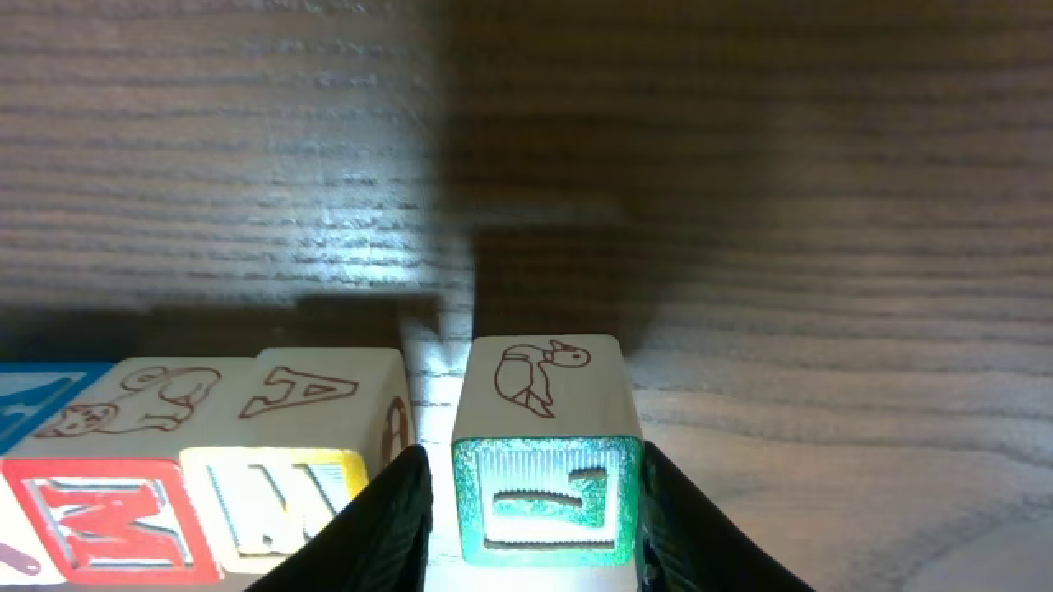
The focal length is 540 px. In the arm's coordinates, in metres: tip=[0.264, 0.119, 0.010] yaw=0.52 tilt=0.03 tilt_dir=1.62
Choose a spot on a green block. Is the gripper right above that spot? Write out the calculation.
Green block: at (543, 492)
Spot straight below the gripper: (520, 489)
Offset right in the image ~ 0.003 m
Offset up in the image ~ 0.006 m
Image right, in the arm's axes = (cos(yaw), sin(yaw)) = (cos(0.52), sin(0.52)) = (0.868, 0.497)
Image up, in the arm's axes = (-sin(yaw), cos(yaw)) = (-0.497, 0.868)
Move = offset right * image right + offset up * image up = 0.003 * (0.868, 0.497) + 0.006 * (-0.497, 0.868) = (0.000, 0.007) m
Goal = tip + move = (0.264, 0.119) + (0.000, 0.007) = (0.264, 0.126) m
Length of the move = sqrt(0.000**2 + 0.007**2) = 0.007 m
Lined up (within 0.02 m)? 0.007 < 0.02, so yes
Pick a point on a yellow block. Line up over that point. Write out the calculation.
Yellow block: at (296, 492)
Spot straight below the gripper: (520, 489)
Offset right in the image ~ -0.036 m
Offset up in the image ~ 0.005 m
Image right, in the arm's axes = (cos(yaw), sin(yaw)) = (cos(0.52), sin(0.52)) = (0.868, 0.497)
Image up, in the arm's axes = (-sin(yaw), cos(yaw)) = (-0.497, 0.868)
Move = offset right * image right + offset up * image up = -0.036 * (0.868, 0.497) + 0.005 * (-0.497, 0.868) = (-0.034, -0.014) m
Goal = tip + move = (0.264, 0.119) + (-0.034, -0.014) = (0.230, 0.105) m
Length of the move = sqrt((-0.034)**2 + (-0.014)**2) = 0.037 m
Already lined up (within 0.02 m)? 0.037 >= 0.02, so no
